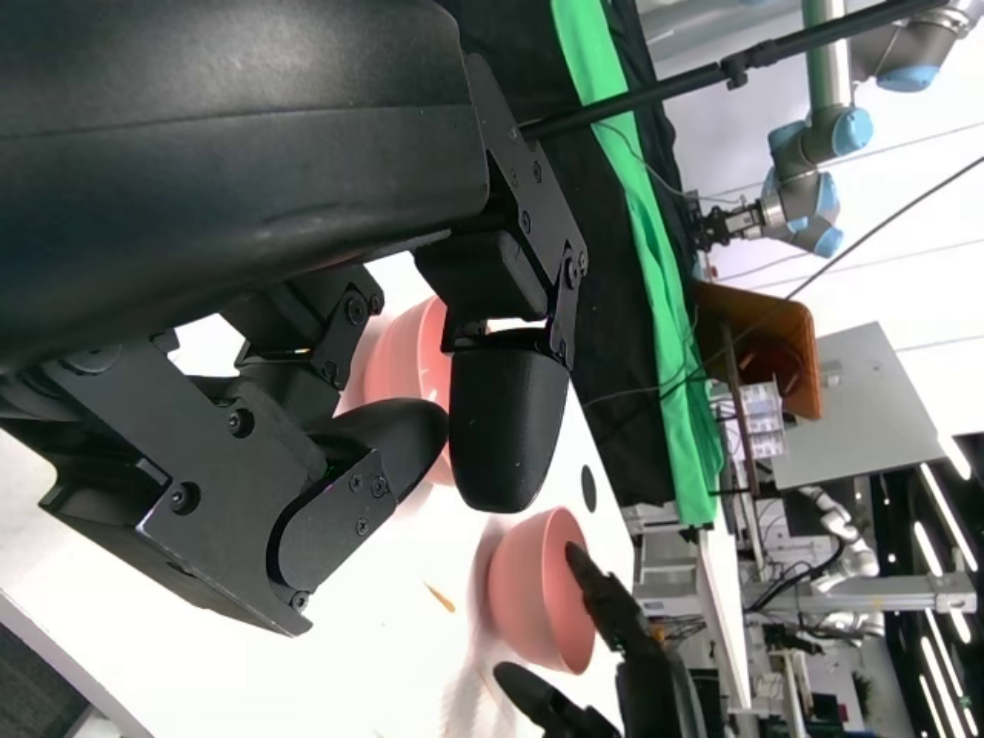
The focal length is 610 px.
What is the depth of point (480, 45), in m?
0.785
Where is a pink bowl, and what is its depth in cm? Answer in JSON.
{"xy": [538, 611], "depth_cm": 39.1}
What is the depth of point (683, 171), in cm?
201.1
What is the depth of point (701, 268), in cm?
157.1
